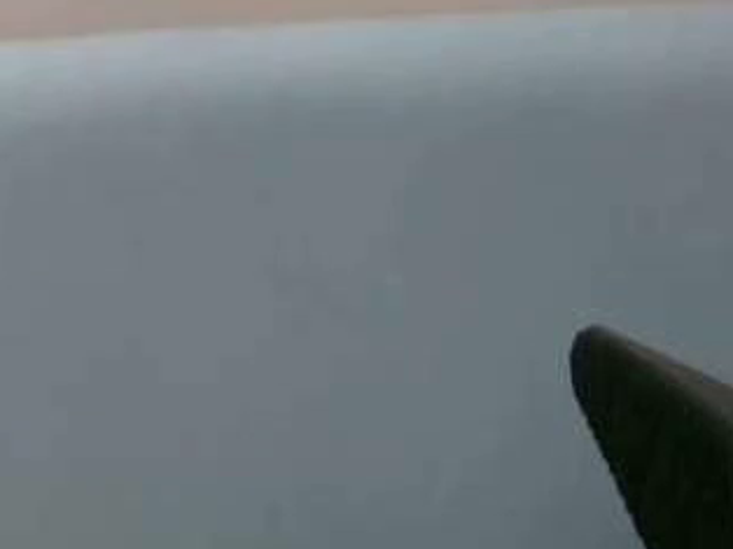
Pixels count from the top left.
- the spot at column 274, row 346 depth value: 531 mm
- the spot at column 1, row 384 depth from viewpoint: 470 mm
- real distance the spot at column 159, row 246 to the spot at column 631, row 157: 347 mm
